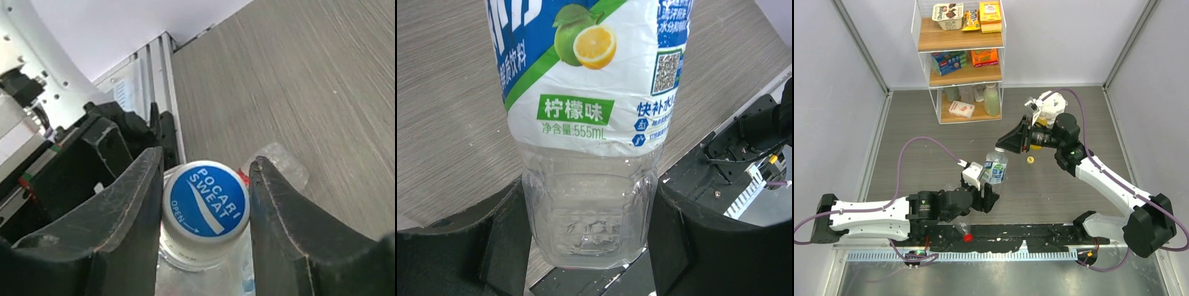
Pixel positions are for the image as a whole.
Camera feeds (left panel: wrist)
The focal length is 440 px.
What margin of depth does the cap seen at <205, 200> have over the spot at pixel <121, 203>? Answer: Around 3.8 cm.
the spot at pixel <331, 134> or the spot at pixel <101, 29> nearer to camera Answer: The spot at pixel <331, 134>.
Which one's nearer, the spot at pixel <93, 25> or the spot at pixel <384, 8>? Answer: The spot at pixel <384, 8>.
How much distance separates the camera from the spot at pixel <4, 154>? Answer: Around 20.6 cm.
